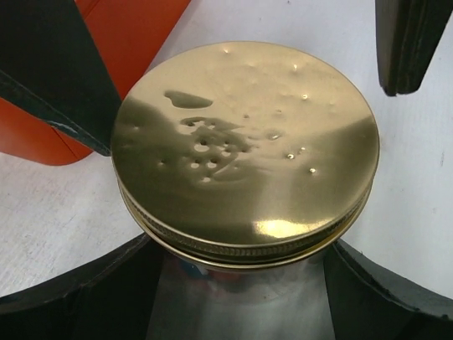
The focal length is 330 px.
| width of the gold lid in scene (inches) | 3.0 |
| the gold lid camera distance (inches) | 3.8 |
